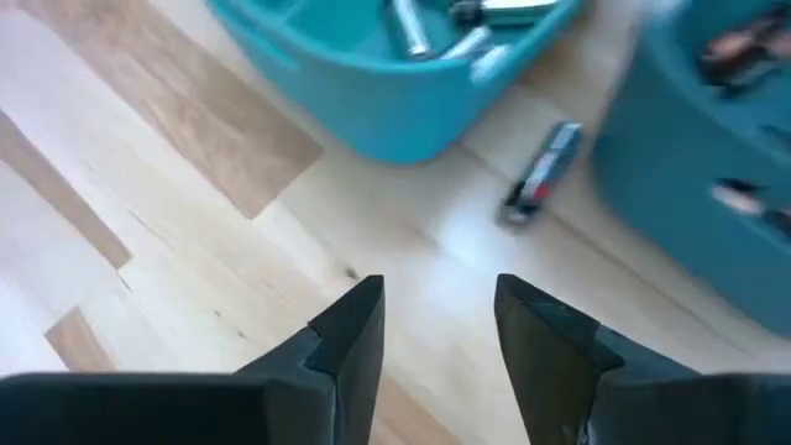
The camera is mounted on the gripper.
To reach the teal plastic bin at 397,105 in this image, which way should the dark battery go vertically?
A: up
B: down
=> A
The teal plastic bin at 397,105 is fixed. To meet it, should the dark battery go farther from the camera or closer to the camera? Pick one of those two.
A: farther
B: closer
=> B
If the robot picked up the teal plastic bin at 397,105, would it need to carry it left or right to reach the dark battery?
A: right
B: left
=> A
